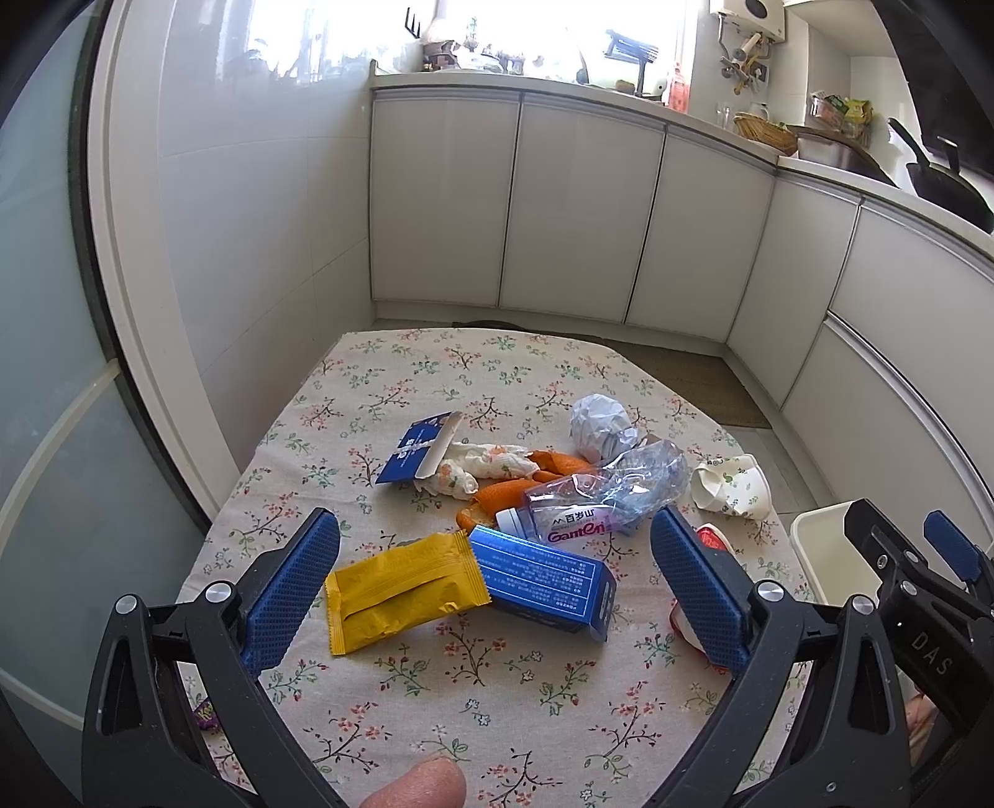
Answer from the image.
Query: Suppose the frame were flipped horizontally; would the yellow wrapper then be leftward of the white paper ball?
Result: no
Query: Scanning this photo from top to bottom, which of the white paper ball or the yellow wrapper do you reach last?
Result: the yellow wrapper
Query: If someone meant to list the yellow wrapper and the white paper ball from left to right but mistakenly went right to left, which would they name first, the yellow wrapper or the white paper ball?
Result: the white paper ball
Query: Consider two claims. First: the yellow wrapper is farther from the lens than the crumpled tissue. Second: the crumpled tissue is farther from the lens than the yellow wrapper. Which one is wrong, the first claim or the second claim?
Result: the first claim
